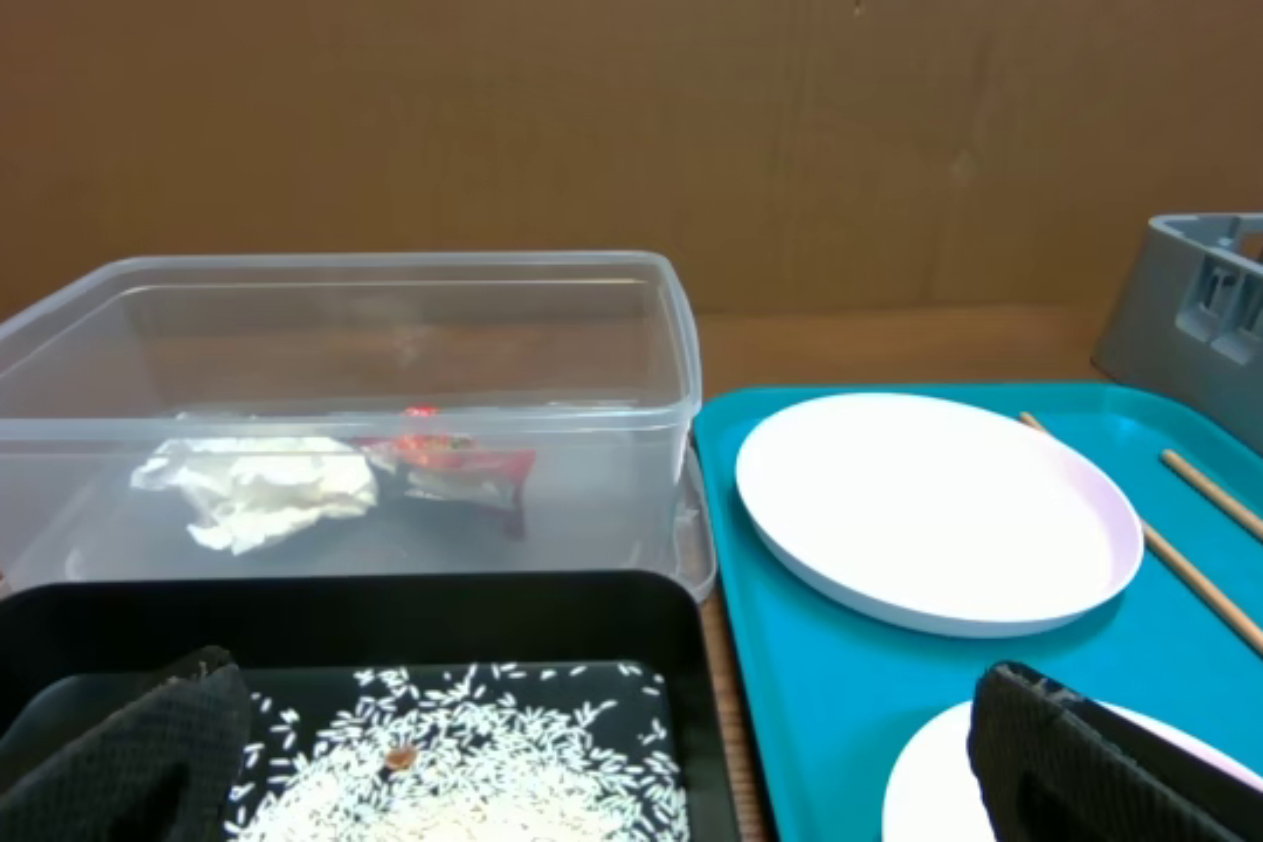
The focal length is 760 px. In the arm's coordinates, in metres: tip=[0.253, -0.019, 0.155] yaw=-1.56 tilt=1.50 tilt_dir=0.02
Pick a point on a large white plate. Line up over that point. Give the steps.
Large white plate: pixel (929, 511)
Where the gripper would land: below the image
Gap right in the image ≈ 0.162 m
Gap up in the image ≈ 0.245 m
Image right, in the arm's axes = (cos(yaw), sin(yaw)) = (cos(-1.56), sin(-1.56)) = (0.011, -1.000)
Image up, in the arm's axes = (-sin(yaw), cos(yaw)) = (1.000, 0.011)
Move = gap right · image right + gap up · image up = 0.162 · (0.011, -1.000) + 0.245 · (1.000, 0.011) = (0.247, -0.159) m
New position = tip + move = (0.253, -0.019) + (0.247, -0.159) = (0.500, -0.178) m
Length of the move = √(0.247² + (-0.159)²) = 0.294 m
Lined up already (within 0.02 m)? 0.294 ≥ 0.02, so no
